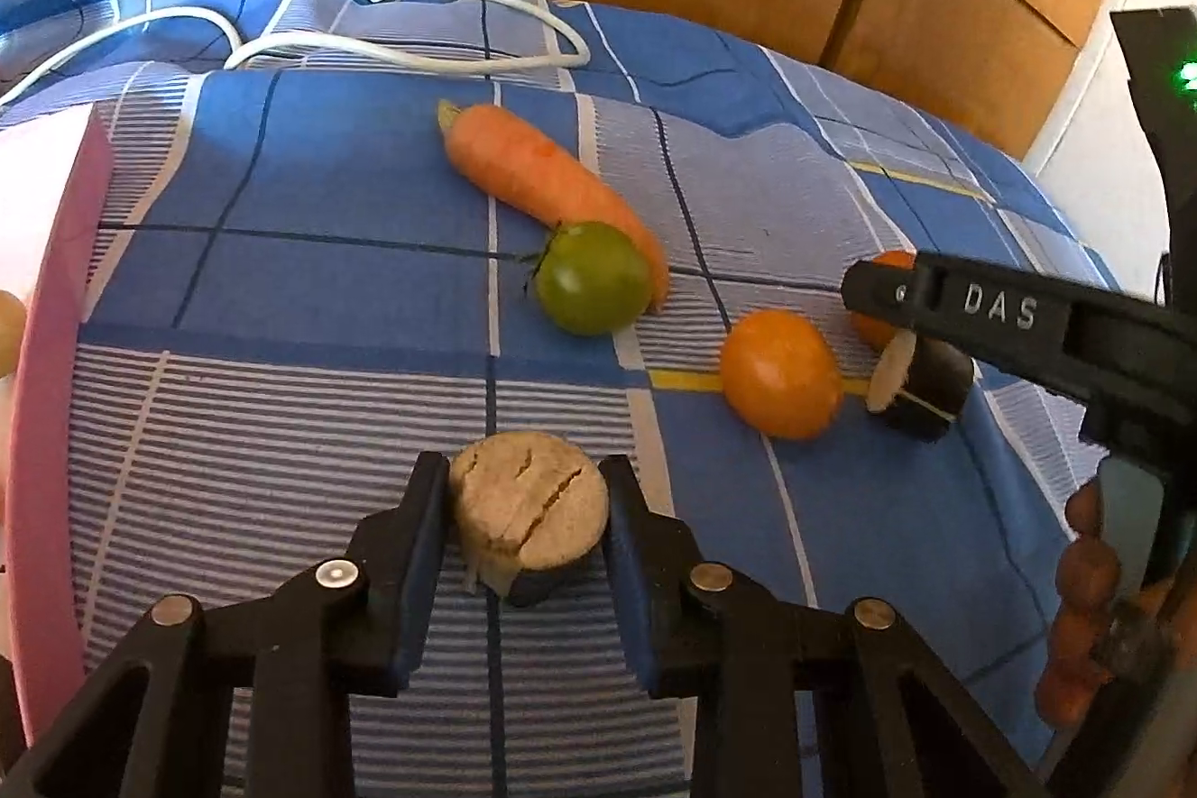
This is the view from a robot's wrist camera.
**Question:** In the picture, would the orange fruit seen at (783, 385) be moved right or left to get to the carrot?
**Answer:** left

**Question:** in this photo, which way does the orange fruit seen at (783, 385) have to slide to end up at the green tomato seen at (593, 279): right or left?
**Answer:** left

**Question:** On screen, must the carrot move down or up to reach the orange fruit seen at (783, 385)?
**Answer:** down

